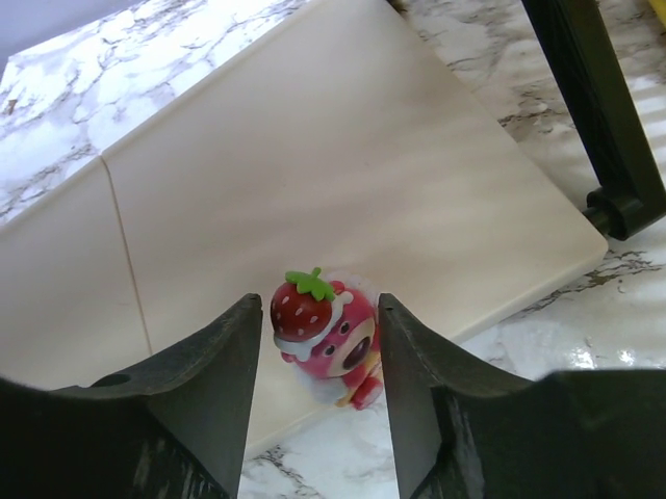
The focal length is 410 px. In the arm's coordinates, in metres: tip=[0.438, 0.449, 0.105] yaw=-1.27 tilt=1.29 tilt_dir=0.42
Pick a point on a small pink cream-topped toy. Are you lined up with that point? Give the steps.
Small pink cream-topped toy: pixel (325, 321)
Spot straight below the gripper: (319, 305)
Error right in the picture ≈ 0.006 m
Error up in the picture ≈ -0.008 m
Picture right, in the arm's axes = (cos(yaw), sin(yaw)) = (cos(-1.27), sin(-1.27)) = (0.296, -0.955)
Picture up, in the arm's axes = (-sin(yaw), cos(yaw)) = (0.955, 0.296)
Move = error right · picture right + error up · picture up = 0.006 · (0.296, -0.955) + (-0.008) · (0.955, 0.296) = (-0.006, -0.008) m
New position = tip + move = (0.438, 0.449) + (-0.006, -0.008) = (0.432, 0.441) m
Distance to move = √((-0.006)² + (-0.008)²) = 0.010 m
Lined up (within 0.02 m)? 0.010 < 0.02, so yes
